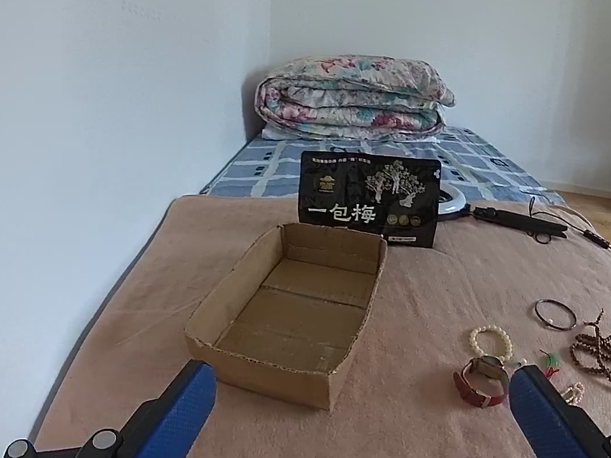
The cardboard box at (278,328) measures 18.3 cm across.
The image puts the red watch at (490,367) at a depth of 36.7 cm.
